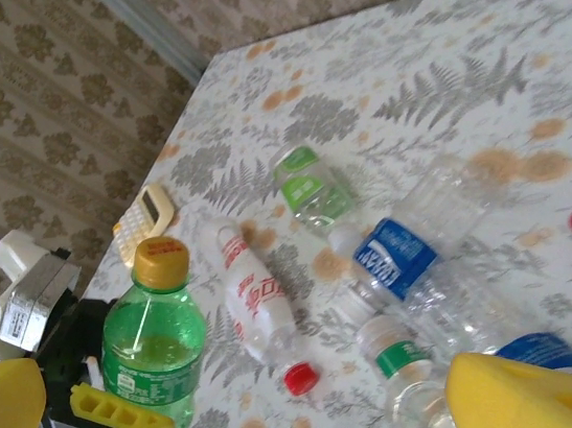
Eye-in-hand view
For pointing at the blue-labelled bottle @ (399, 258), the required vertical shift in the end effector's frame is down.
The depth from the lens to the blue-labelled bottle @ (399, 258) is 323 millimeters.
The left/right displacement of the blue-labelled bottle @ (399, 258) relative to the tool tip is 127 millimeters to the right.
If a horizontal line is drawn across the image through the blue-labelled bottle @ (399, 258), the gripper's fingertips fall below it.
